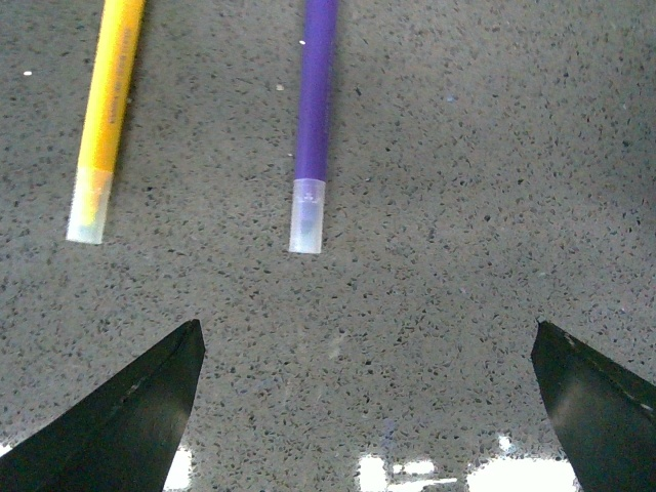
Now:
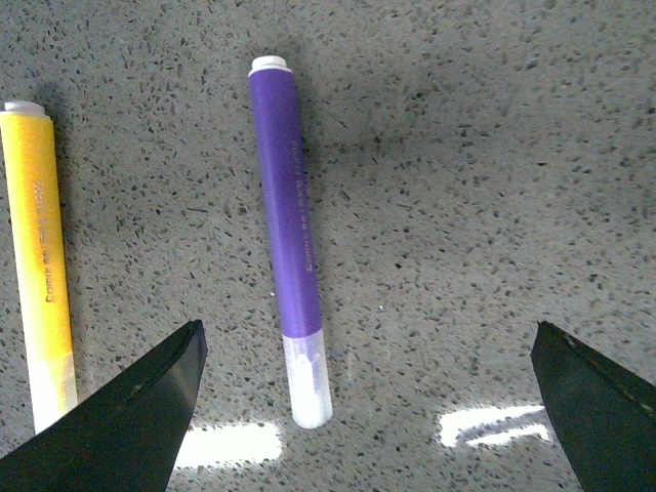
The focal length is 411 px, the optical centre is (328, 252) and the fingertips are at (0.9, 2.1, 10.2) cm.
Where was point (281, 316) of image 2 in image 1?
[295, 165]
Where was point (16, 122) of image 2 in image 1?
out of view
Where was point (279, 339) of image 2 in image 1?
[288, 191]
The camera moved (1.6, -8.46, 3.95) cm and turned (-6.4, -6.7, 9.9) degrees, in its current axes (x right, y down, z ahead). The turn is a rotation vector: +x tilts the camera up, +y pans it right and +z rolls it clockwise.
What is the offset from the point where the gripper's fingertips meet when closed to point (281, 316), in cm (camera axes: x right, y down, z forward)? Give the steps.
Same point in image 1: (295, 165)
Lens distortion: small
Corrected for the turn = (295, 165) rotated by (6.4, 6.7, -9.9) degrees = (324, 119)
Disparity in y = 119 − 316 = -197 px
Pixels from centre = 119 − 252 = -133 px
Depth = (focal length × move down − pixels from centre × move ahead) / disparity = (411 × (-8.46) − (-133) × 3.95) / (-197) = (-3477.06 − (-525.35)) / (-197) = -2951.71 / (-197) = 15.0 cm
Right of the camera = (x − centre x) × depth / focal length = (281 − 328) × 15.0 / 411 = -1.7 cm
Down from the camera = (y − centre y) × depth / focal length = (316 − 252) × 15.0 / 411 = 2.3 cm
From the fingertips = (right, down, depth) − fingertips = (-1.7, 2.3, 15.0) − (0.9, 2.1, 10.2) = (-2.6, 0.2, 4.8) cm
Would closing now pinch that exact spot? no
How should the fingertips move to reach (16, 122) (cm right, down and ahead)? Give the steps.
Same point in image 1: out of view, so can't triangulate
Depth ≈ 14.4 cm
Right of the camera ≈ -11.1 cm
Down from the camera ≈ -4.6 cm
From the fingertips = (right, down, depth) − fingertips = (-11.1, -4.6, 14.4) − (0.9, 2.1, 10.2) = (-12.0, -6.7, 4.2) cm
Would closing now pinch that exact spot? no
